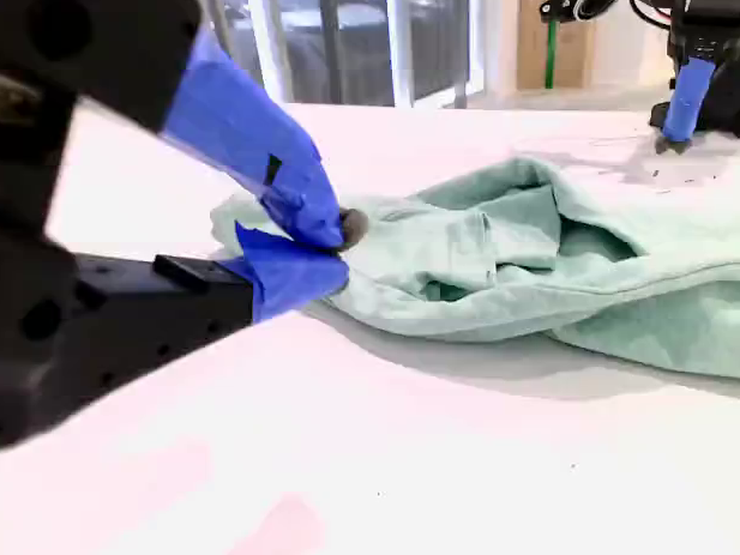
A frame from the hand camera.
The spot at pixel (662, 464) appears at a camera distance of 146 mm.
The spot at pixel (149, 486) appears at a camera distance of 158 mm.
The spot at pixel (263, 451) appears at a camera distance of 165 mm.
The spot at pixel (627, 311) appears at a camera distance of 187 mm.
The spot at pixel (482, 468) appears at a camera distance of 150 mm.
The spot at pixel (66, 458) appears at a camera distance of 171 mm.
